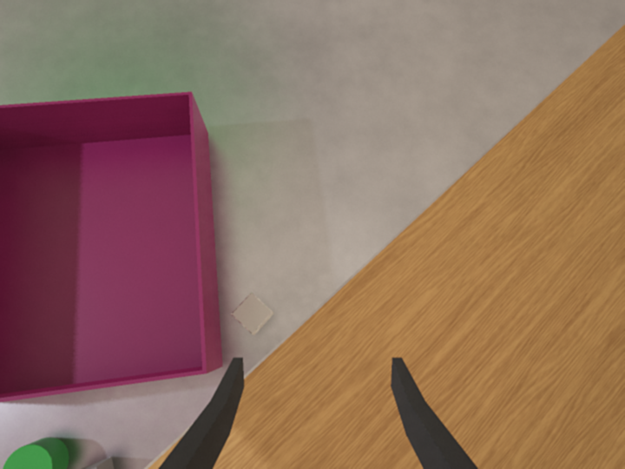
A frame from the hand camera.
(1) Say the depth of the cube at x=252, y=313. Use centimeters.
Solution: 29.8 centimetres
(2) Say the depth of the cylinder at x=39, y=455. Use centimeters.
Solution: 26.6 centimetres
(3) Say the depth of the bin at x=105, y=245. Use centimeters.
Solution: 32.5 centimetres
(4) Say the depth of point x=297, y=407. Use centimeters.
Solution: 103.3 centimetres
